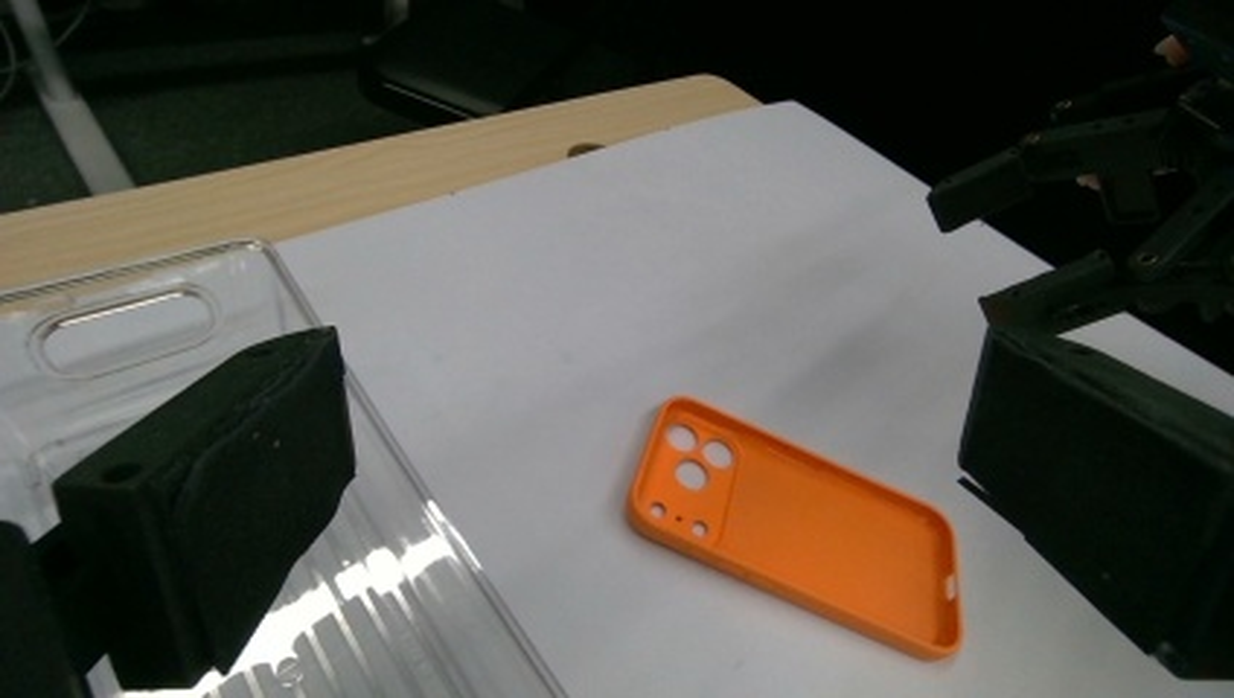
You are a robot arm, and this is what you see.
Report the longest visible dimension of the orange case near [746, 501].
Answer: about 0.156 m
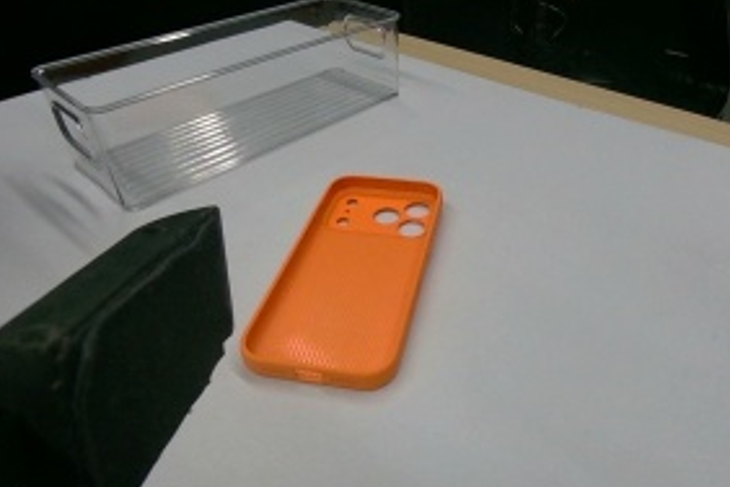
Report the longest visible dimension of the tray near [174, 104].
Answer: about 0.257 m
